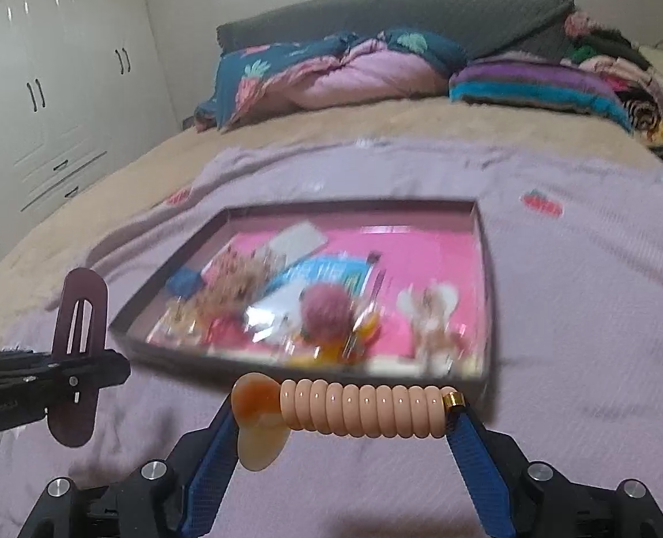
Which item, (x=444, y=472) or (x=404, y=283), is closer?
(x=444, y=472)

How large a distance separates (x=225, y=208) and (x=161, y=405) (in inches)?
10.56

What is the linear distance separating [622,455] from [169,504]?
21.8cm

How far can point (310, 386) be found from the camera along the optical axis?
0.114 m

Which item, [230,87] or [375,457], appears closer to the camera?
[375,457]

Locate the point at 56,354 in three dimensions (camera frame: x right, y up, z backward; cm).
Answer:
(-16.0, -4.3, -15.4)

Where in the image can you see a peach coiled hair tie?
(366,412)

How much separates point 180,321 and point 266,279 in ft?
0.266

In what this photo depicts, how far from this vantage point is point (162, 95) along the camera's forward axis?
8.020 ft

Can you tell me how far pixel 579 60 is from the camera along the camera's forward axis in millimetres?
1154

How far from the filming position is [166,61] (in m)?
2.311

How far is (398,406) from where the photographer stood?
10.2 cm

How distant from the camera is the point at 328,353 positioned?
227 mm

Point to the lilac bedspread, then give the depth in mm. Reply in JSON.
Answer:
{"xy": [610, 336], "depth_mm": 199}

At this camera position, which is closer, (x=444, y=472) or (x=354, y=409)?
(x=354, y=409)

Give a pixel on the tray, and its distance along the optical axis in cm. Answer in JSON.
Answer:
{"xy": [488, 302], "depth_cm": 21.6}

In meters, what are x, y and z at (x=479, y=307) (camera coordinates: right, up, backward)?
(0.110, -0.027, -0.245)

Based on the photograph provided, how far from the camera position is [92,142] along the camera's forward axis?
1.936 m

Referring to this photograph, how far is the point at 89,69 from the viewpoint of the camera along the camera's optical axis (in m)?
1.749

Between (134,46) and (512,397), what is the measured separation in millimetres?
3111
